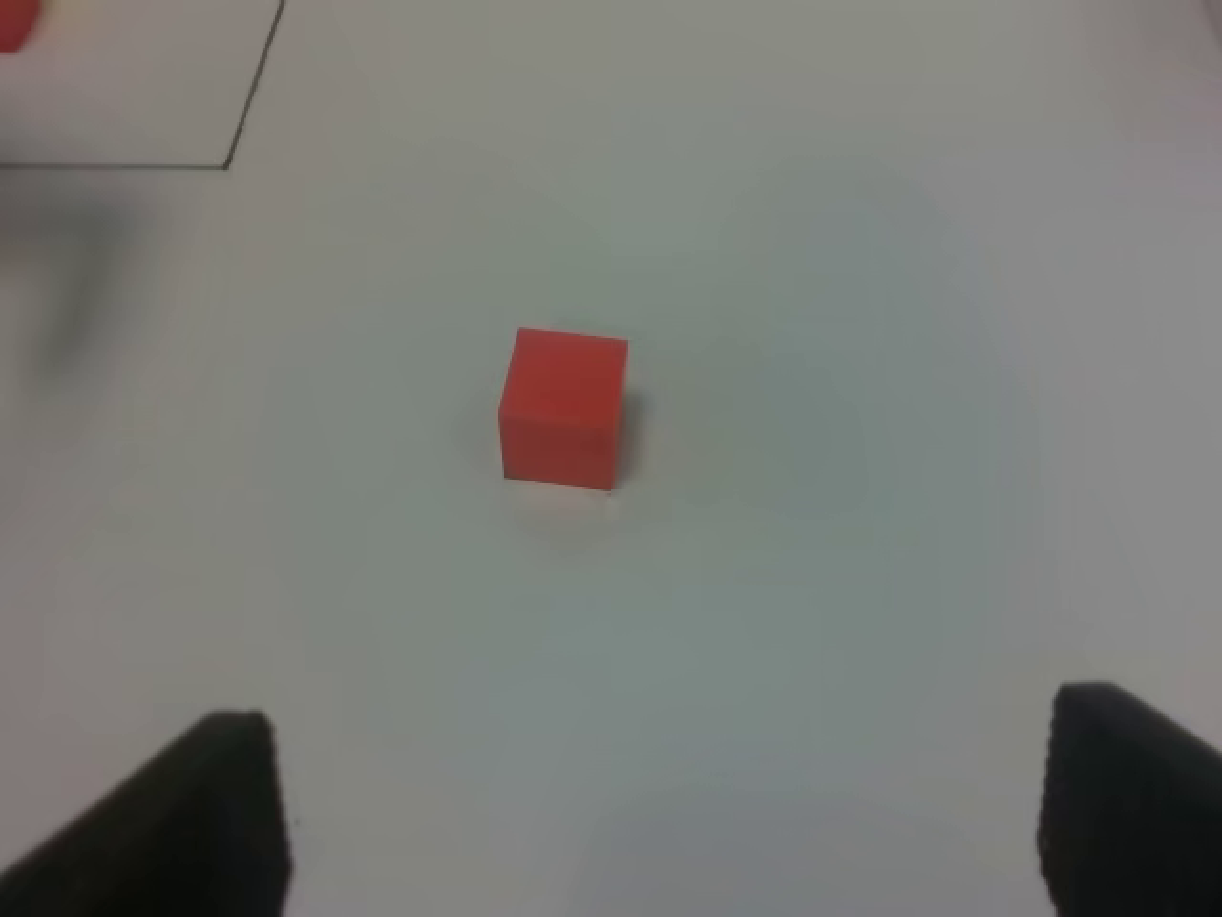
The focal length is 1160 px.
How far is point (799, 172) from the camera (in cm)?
53.0
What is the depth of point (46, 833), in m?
0.34
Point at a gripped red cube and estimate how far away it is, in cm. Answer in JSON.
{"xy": [562, 402], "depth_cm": 38.5}
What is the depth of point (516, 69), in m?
0.57
